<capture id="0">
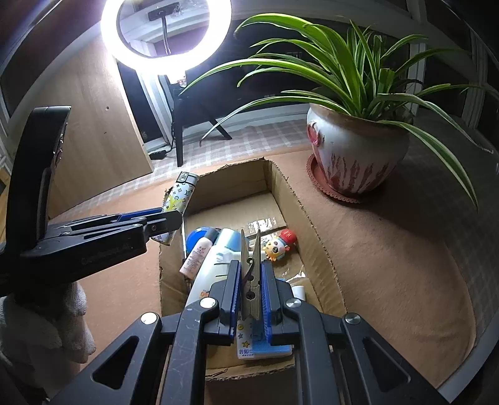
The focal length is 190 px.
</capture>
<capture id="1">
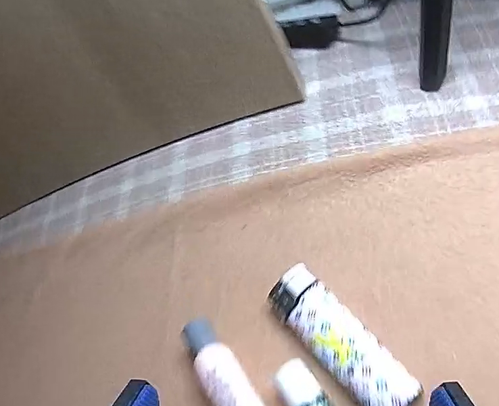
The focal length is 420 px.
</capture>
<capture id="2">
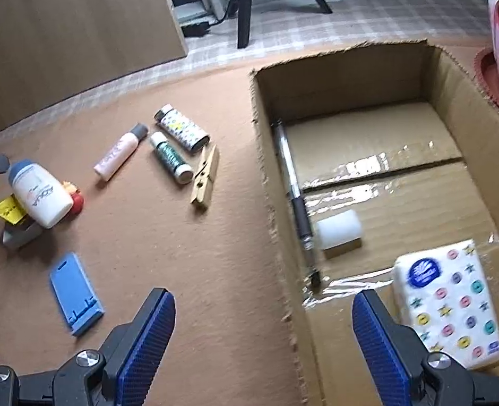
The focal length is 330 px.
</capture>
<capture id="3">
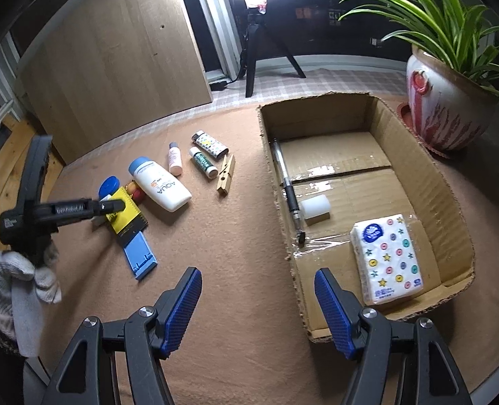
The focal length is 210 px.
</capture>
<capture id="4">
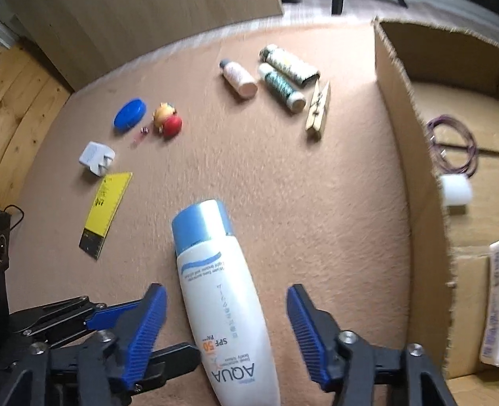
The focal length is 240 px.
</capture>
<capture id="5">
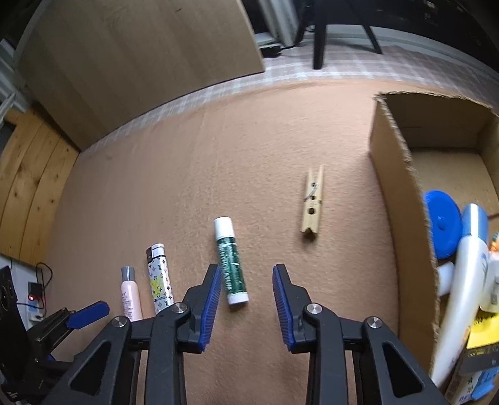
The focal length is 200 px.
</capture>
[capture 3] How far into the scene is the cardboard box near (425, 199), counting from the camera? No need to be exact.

16 centimeters

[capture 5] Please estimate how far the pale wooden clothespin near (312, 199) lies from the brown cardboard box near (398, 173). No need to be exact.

7 centimeters

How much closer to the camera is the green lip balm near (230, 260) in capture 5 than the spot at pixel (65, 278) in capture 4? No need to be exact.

7 centimeters

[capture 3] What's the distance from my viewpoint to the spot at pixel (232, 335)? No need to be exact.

17 centimeters

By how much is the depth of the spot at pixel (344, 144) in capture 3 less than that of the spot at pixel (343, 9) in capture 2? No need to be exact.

15 centimeters

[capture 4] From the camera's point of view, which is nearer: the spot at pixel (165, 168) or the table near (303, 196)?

The table near (303, 196)

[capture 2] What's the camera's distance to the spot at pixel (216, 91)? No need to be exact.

35 centimeters

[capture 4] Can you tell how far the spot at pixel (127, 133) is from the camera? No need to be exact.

27 centimeters

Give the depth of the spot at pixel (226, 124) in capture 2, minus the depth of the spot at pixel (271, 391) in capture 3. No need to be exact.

18 centimeters

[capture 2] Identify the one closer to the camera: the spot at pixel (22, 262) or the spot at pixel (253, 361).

The spot at pixel (253, 361)

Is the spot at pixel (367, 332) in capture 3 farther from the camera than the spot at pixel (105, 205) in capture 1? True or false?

False

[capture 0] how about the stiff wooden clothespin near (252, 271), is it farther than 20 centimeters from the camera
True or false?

False

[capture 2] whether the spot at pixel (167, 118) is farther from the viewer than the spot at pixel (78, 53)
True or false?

False

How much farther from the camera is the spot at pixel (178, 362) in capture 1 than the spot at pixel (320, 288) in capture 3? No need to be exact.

10 centimeters

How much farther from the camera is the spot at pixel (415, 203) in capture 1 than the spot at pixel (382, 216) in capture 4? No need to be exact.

4 centimeters

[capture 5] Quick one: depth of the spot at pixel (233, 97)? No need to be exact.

25 centimeters

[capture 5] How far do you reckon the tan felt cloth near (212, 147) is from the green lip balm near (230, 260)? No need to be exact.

13 centimeters

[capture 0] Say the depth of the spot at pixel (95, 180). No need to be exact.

40 centimeters

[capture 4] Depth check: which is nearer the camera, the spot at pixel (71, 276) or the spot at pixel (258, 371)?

The spot at pixel (258, 371)

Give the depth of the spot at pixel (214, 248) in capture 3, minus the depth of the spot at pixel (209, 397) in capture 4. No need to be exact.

9 centimeters

